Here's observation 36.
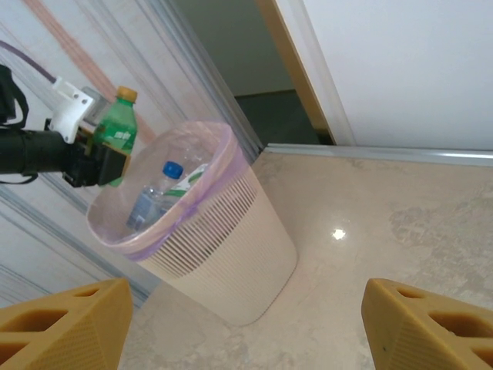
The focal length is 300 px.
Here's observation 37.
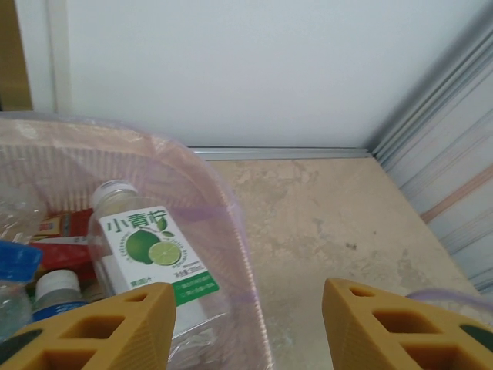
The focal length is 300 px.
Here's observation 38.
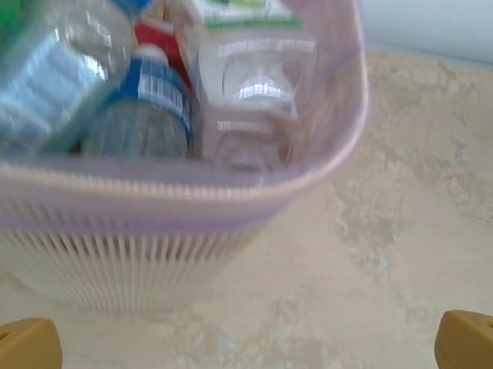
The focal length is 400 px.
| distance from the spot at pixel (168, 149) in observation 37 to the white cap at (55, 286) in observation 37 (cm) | 14.0 |
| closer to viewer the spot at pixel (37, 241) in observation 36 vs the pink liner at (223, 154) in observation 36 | pink liner at (223, 154) in observation 36 |
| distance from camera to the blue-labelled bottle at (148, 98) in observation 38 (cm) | 23.2 |
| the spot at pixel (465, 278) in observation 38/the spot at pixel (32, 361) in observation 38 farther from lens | spot at pixel (465, 278) in observation 38 |
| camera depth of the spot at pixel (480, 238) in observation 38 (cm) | 56.1 |
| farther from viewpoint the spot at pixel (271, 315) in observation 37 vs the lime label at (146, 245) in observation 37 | spot at pixel (271, 315) in observation 37 |
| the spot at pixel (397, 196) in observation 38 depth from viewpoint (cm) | 55.9 |
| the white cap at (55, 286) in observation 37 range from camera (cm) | 23.6 |
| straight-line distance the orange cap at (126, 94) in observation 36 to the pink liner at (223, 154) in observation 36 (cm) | 17.7 |
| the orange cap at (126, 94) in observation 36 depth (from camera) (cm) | 44.6 |
